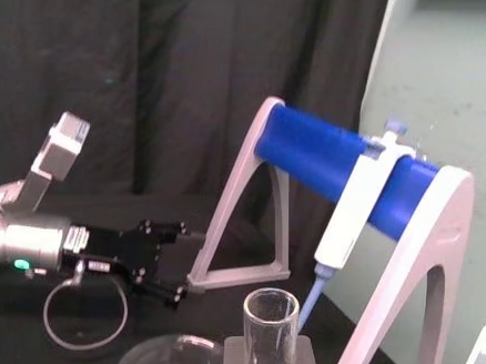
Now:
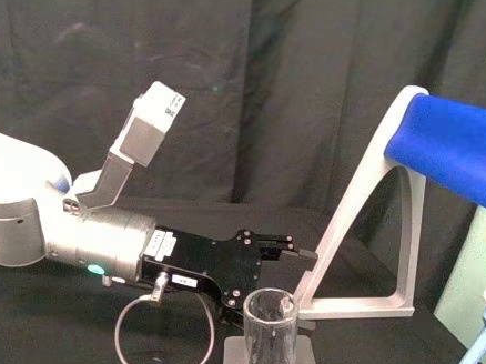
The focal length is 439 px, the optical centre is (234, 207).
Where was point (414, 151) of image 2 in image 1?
[274, 151]
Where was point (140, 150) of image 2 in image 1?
[56, 168]
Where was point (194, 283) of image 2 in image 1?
[107, 267]
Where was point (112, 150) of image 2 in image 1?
[33, 168]
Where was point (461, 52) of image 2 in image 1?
[321, 56]
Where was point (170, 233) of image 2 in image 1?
[83, 228]
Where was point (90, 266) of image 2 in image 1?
[16, 263]
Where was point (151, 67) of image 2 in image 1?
[44, 69]
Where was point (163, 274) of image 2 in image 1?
[81, 263]
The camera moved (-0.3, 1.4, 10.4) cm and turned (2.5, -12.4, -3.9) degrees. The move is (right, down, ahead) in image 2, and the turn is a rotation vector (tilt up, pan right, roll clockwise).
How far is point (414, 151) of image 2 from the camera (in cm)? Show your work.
Same point in image 1: (274, 151)
Lens distortion: small
With the camera's turn undone = (274, 151) rotated by (-2.5, 12.4, 3.9) degrees = (376, 175)
Parallax in x = 376 - 414 = -38 px
Pixels from centre = 376 - 234 = 142 px
Depth = (focal length * move right - pixels from centre * move ahead) / parallax = (439 * (-0.3) - 142 * 10.4) / (-38) = (-131.7 - 1476.8) / (-38) = -1608.5 / (-38) = 42.3 cm
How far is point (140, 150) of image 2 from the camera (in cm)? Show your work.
Same point in image 1: (56, 168)
Lens distortion: small
With the camera's turn undone = (56, 168) rotated by (-2.5, 12.4, 3.9) degrees = (162, 181)
Parallax in y = 181 - 150 = 31 px
Pixels from centre = 181 - 207 = -26 px
Depth = (focal length * move down - pixels from centre * move ahead) / parallax = (439 * 1.4 - (-26) * 10.4) / 31 = (614.6 - (-270.4)) / 31 = 885 / 31 = 28.5 cm
